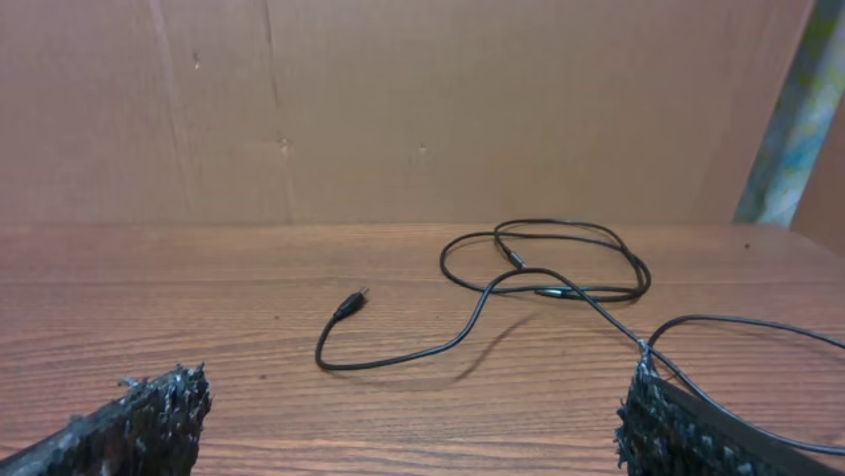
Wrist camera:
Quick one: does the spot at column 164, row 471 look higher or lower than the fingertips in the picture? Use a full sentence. The spot at column 164, row 471 is lower in the picture.
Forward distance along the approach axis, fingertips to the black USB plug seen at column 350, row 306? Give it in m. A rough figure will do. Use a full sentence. Depth-wise, along the approach, the black USB plug seen at column 350, row 306 lies in front of the fingers by 0.29 meters.
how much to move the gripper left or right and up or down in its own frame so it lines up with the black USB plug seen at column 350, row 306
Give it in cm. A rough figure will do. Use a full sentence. The sideways and vertical offset from the gripper's axis to the black USB plug seen at column 350, row 306 is 7 centimeters to the left and 17 centimeters down.
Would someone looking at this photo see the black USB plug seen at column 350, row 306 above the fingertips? Yes.
